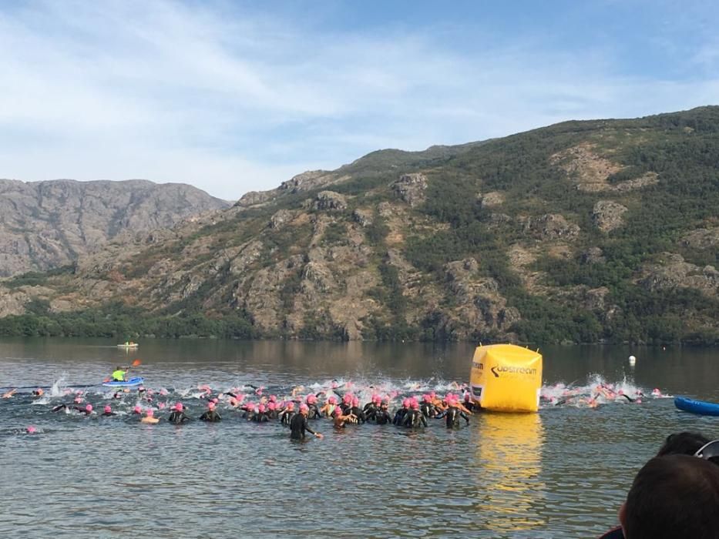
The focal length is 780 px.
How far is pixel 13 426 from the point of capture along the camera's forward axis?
4153cm

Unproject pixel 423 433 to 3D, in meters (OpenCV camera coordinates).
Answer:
(3.40, 8.73, 41.22)

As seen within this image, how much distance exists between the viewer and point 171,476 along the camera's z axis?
2978cm

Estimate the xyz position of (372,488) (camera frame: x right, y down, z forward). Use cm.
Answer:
(47, 789, 2794)

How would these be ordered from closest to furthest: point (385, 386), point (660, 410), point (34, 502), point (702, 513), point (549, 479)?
point (702, 513) < point (34, 502) < point (549, 479) < point (660, 410) < point (385, 386)

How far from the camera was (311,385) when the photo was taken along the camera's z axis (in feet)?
231

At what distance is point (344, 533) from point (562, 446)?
1848 centimetres

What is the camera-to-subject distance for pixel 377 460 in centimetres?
3350

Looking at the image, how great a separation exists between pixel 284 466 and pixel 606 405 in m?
31.8

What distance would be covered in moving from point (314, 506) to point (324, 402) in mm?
30195

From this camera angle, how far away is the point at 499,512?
2462 cm

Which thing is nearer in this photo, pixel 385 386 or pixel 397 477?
pixel 397 477

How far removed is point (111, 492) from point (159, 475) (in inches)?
124

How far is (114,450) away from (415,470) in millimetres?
14062

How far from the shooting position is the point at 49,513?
23.9 metres

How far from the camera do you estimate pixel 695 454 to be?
17.0 feet

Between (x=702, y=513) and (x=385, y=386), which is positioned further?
(x=385, y=386)

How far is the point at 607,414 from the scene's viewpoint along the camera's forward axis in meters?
50.8

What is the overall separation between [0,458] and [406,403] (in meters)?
20.9

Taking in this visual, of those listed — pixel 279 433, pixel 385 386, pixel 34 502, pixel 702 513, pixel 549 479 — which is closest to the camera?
pixel 702 513

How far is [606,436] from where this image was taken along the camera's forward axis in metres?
41.3

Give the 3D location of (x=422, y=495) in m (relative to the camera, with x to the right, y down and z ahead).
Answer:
(2.18, 7.81, 26.80)

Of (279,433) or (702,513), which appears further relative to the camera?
(279,433)
